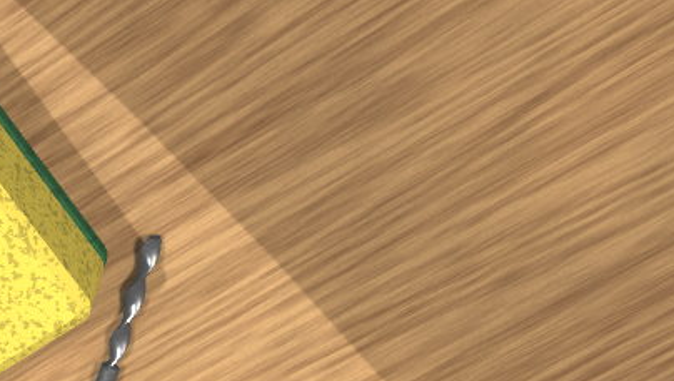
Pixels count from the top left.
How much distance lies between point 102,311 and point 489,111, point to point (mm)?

89 mm

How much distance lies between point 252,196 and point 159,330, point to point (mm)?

36 mm

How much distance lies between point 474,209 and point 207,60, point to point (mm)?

62 mm

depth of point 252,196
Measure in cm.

18.5 cm

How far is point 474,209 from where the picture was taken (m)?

0.192 m

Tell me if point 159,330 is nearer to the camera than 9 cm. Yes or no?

no

